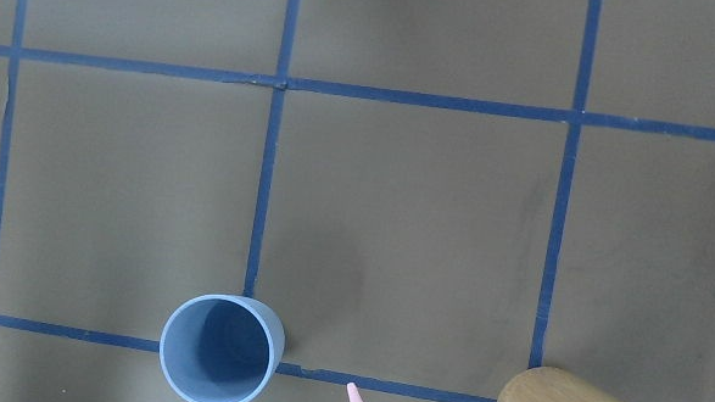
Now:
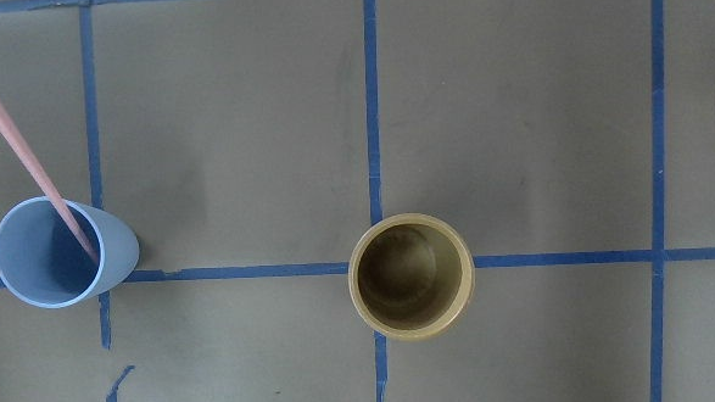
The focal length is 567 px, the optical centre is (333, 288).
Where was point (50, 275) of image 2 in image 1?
[201, 364]
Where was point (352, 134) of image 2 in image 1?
[527, 270]
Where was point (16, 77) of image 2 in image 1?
[196, 147]
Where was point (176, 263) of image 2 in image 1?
[316, 362]
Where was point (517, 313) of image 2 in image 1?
out of view
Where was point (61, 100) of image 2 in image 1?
[236, 178]
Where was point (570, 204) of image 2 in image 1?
out of view
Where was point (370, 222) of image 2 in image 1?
[528, 364]
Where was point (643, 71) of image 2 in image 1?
out of view
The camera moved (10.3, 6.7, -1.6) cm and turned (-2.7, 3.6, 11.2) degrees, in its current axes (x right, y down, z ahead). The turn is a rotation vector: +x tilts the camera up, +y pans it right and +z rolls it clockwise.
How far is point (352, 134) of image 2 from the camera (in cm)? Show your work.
Same point in image 1: (527, 270)
Lens distortion: small
Corrected for the turn = (527, 270) rotated by (2.7, -3.6, -11.2) degrees = (479, 211)
Disparity in x = 479 - 352 = 127 px
Pixels from centre = 479 - 333 = 146 px
Depth = (focal length * move right - pixels from centre * move ahead) / disparity = (567 * 10.3 - 146 * (-1.6)) / 127 = (5840.1 - (-233.6)) / 127 = 6073.7 / 127 = 47.8 cm
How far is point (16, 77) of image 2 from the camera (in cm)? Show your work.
Same point in image 1: (196, 147)
Lens distortion: small
Corrected for the turn = (196, 147) rotated by (2.7, -3.6, -11.2) degrees = (128, 149)
Disparity in x = 128 - 16 = 112 px
Pixels from centre = 128 - 333 = -205 px
Depth = (focal length * move right - pixels from centre * move ahead) / disparity = (567 * 10.3 - (-205) * (-1.6)) / 112 = (5840.1 - 328) / 112 = 5512.1 / 112 = 49.2 cm
